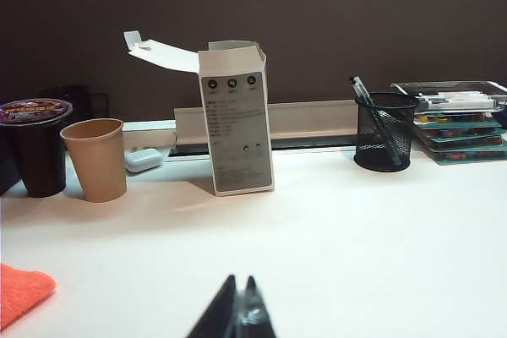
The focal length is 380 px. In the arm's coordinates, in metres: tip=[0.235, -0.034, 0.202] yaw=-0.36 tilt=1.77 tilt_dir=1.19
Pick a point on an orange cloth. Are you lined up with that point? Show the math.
Orange cloth: pixel (21, 291)
Where the gripper would land if lowered vertically: below the image
Gap right in the image ~ -0.223 m
Gap up in the image ~ 0.196 m
Image right, in the arm's axes = (cos(yaw), sin(yaw)) = (cos(-0.36), sin(-0.36)) = (0.936, -0.352)
Image up, in the arm's axes = (-sin(yaw), cos(yaw)) = (0.352, 0.936)
Move = gap right * image right + gap up * image up = -0.223 * (0.936, -0.352) + 0.196 * (0.352, 0.936) = (-0.140, 0.262) m
New position = tip + move = (0.235, -0.034) + (-0.140, 0.262) = (0.095, 0.228) m
Length of the move = sqrt((-0.140)**2 + 0.262**2) = 0.297 m
Lined up (within 0.02 m)? 0.297 >= 0.02, so no
